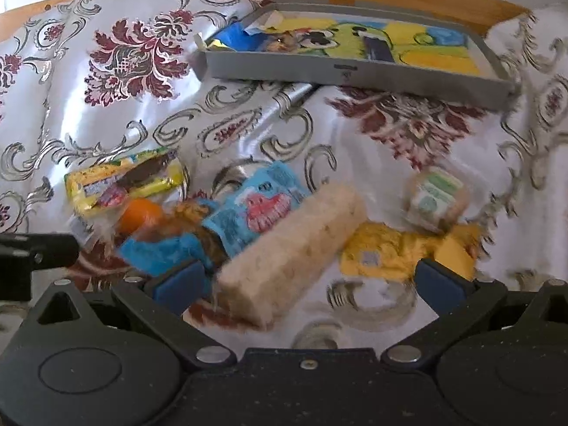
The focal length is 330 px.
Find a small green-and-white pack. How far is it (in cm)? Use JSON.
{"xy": [434, 199], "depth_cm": 23.4}
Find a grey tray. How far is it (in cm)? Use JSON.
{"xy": [349, 73], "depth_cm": 32.7}
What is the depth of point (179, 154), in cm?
28.7
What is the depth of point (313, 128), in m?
0.296
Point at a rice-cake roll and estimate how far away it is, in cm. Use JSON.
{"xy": [296, 252], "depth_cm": 18.8}
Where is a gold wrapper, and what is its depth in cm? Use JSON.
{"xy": [397, 250], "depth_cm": 22.3}
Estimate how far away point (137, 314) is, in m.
0.066
